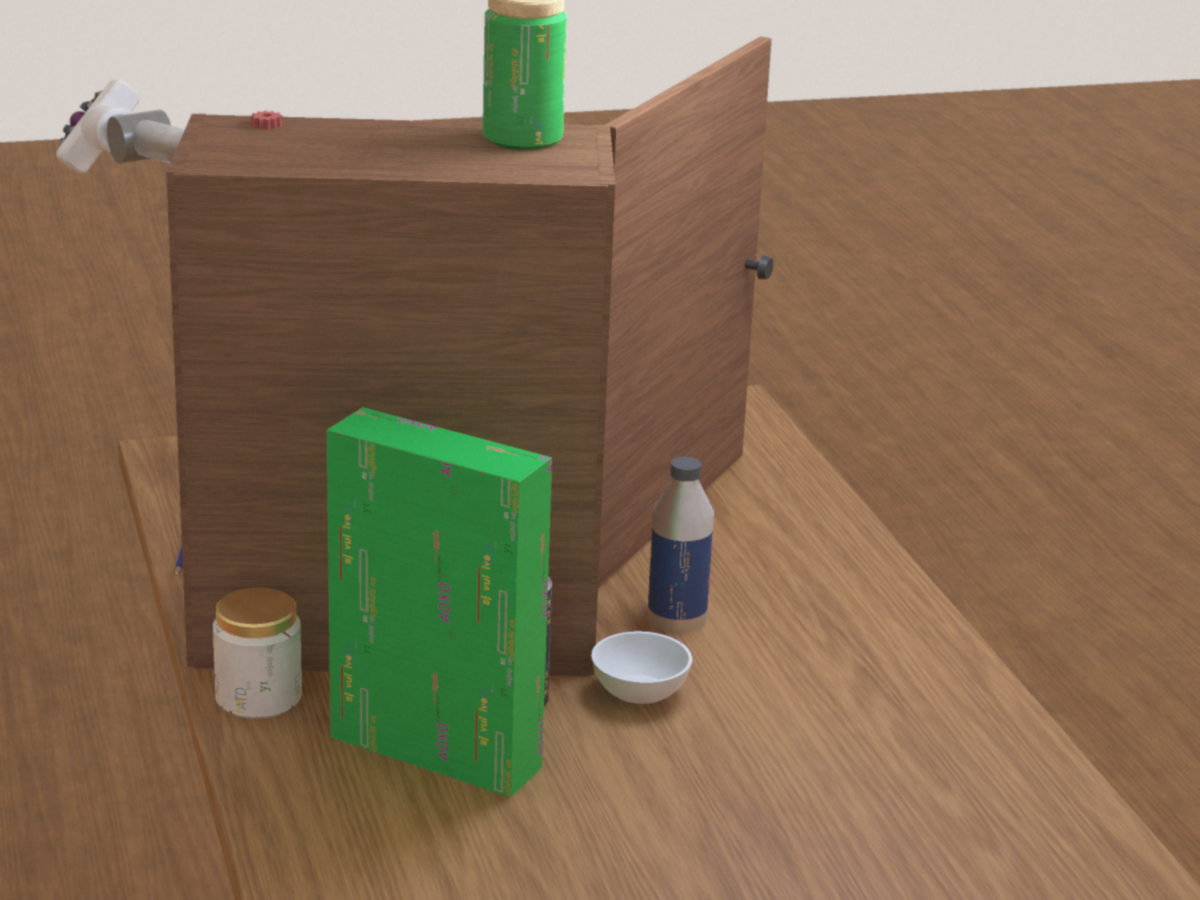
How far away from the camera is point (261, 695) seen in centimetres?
219.4

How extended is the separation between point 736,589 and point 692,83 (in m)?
0.524

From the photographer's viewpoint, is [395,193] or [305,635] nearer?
[395,193]

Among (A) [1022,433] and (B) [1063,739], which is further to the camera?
(A) [1022,433]

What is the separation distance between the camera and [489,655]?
205.9 centimetres

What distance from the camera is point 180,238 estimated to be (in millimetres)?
2101

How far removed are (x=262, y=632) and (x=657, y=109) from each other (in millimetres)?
638

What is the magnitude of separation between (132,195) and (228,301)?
4.279m

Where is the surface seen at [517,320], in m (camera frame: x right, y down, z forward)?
(-0.075, -0.117, 2.143)

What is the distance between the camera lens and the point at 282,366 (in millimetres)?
2156

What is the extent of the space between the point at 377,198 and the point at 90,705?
209.9cm

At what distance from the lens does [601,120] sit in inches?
276.64

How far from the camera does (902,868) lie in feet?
6.672

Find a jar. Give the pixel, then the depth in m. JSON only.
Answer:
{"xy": [524, 73], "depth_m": 2.135}

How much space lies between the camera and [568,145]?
219.1cm

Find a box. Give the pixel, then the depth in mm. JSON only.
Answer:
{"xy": [438, 598], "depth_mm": 2063}

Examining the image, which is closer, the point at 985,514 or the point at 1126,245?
the point at 985,514

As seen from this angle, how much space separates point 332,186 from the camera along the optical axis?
82.04 inches

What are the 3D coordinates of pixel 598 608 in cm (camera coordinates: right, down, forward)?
(-0.2, 16.2, 242.7)
